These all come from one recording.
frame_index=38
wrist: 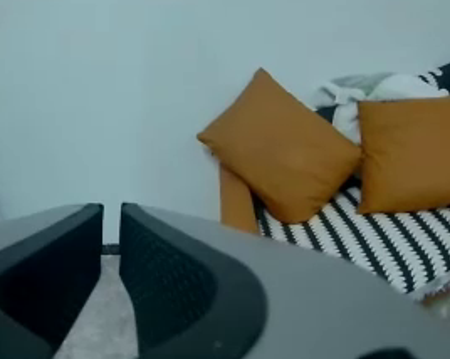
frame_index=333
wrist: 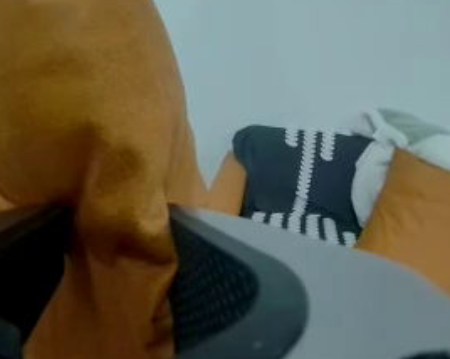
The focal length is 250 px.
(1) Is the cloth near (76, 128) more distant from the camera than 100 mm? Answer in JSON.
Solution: {"result": false}
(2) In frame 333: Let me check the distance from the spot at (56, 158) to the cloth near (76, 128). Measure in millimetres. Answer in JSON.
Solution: {"result_mm": 15}
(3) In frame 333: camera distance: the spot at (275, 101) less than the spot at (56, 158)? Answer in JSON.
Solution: {"result": false}
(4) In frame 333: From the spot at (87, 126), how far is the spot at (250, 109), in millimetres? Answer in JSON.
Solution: {"result_mm": 992}
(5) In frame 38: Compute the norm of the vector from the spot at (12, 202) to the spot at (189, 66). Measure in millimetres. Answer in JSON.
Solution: {"result_mm": 1469}
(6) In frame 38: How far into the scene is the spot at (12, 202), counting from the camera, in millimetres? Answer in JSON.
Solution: {"result_mm": 1362}
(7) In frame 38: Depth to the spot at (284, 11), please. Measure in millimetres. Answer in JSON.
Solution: {"result_mm": 934}
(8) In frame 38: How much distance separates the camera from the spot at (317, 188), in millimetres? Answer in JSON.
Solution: {"result_mm": 966}
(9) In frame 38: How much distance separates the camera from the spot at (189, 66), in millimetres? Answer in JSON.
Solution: {"result_mm": 1010}
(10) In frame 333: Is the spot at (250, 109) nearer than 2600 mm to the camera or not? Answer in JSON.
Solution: {"result": true}
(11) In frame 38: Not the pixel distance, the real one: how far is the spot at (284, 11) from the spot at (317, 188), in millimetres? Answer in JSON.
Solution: {"result_mm": 689}
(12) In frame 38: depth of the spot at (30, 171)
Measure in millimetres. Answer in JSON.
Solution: {"result_mm": 1244}
